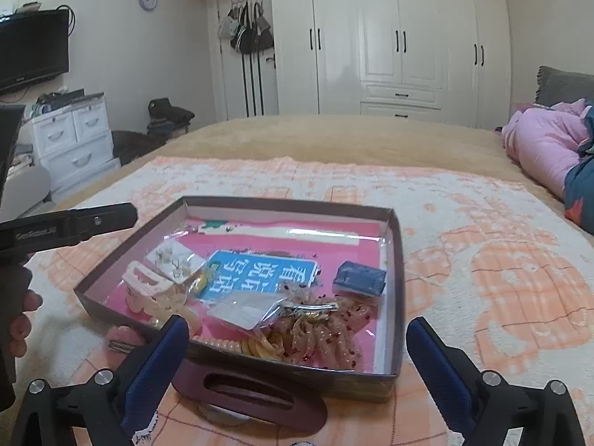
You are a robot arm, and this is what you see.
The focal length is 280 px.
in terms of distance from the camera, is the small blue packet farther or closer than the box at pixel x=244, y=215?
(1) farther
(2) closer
2
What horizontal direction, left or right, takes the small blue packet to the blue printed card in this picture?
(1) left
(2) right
1
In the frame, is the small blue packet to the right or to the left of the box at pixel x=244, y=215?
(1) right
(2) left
1
